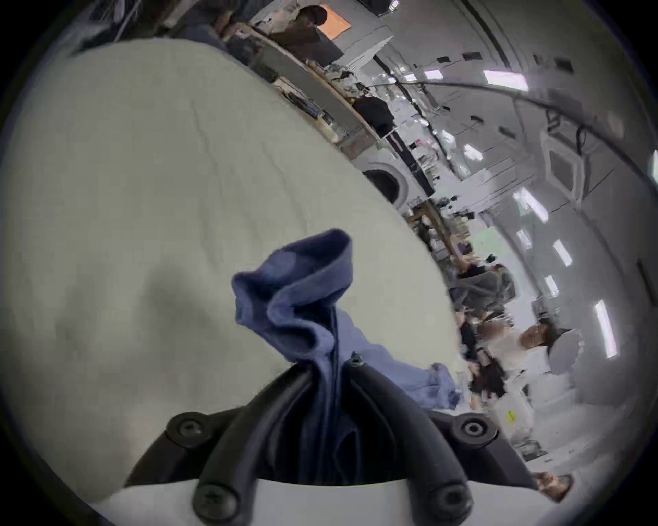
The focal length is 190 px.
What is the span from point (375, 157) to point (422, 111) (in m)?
7.459

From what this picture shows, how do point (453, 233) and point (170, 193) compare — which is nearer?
point (170, 193)

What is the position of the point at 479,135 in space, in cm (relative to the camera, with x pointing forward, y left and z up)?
(509.4, -594.3, 508.2)

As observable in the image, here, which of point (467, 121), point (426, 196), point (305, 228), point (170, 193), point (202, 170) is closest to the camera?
point (170, 193)

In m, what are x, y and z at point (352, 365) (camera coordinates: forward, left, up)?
(0.083, -0.011, -0.048)

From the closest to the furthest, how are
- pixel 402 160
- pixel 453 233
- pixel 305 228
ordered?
pixel 305 228 → pixel 402 160 → pixel 453 233

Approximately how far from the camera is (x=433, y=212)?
136.8cm

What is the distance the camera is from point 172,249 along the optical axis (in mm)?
147

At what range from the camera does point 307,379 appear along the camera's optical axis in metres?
0.080

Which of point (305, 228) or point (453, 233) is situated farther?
point (453, 233)

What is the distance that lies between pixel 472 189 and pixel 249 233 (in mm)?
7123

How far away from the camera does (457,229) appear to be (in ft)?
5.027

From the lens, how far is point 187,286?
0.148m

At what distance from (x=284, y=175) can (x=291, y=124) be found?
0.334 metres

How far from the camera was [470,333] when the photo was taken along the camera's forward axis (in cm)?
114.3

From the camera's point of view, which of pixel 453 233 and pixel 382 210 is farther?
pixel 453 233

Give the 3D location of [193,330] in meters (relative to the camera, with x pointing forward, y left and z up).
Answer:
(0.136, 0.117, -0.058)

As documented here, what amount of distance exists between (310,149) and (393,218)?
21.43 inches

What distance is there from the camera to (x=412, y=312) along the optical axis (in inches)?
21.23

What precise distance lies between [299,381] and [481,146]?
29.417 feet

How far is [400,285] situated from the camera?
1.814 ft

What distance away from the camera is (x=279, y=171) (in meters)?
0.339

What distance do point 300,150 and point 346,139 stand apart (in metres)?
0.811
